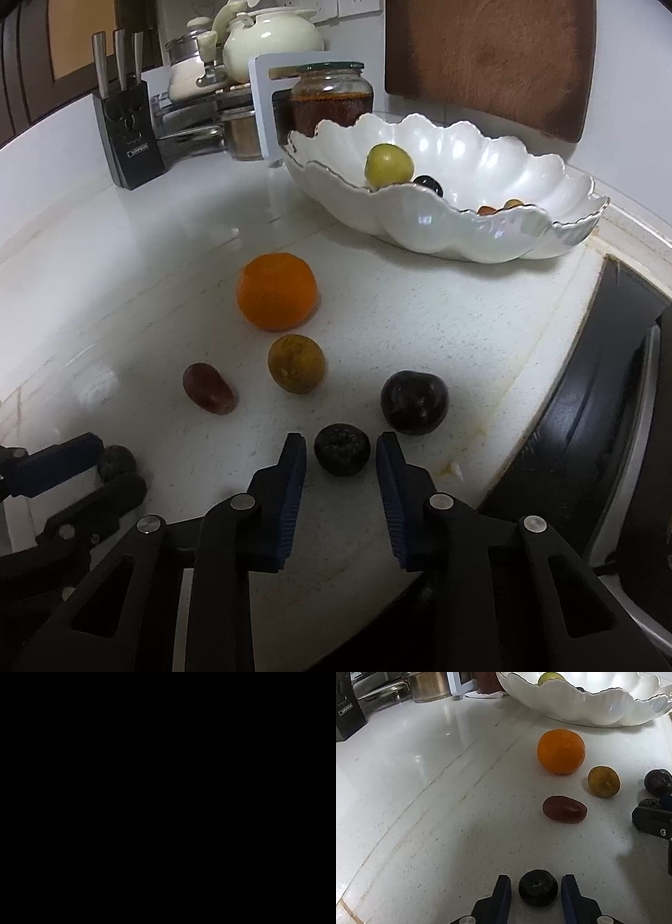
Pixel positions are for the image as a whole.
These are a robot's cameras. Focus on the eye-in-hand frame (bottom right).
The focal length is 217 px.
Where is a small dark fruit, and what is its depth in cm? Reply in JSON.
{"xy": [538, 888], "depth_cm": 11.7}
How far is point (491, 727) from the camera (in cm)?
26.8
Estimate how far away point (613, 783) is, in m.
0.17
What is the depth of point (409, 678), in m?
0.34
